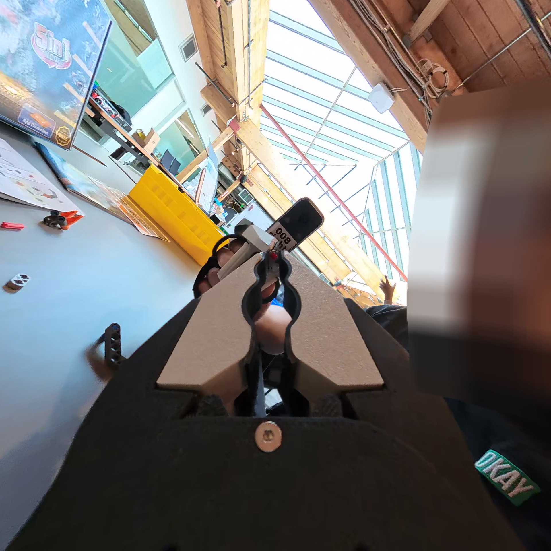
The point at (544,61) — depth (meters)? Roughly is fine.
Roughly 1.77 m.
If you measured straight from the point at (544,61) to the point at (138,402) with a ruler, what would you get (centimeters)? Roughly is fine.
That's roughly 318 cm.
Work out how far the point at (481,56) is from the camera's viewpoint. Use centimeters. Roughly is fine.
It's roughly 203 cm from the lens.
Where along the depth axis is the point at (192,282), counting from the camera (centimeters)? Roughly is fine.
The camera is 47 cm from the point at (192,282).
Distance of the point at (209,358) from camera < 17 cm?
Yes
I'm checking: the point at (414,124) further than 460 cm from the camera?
No
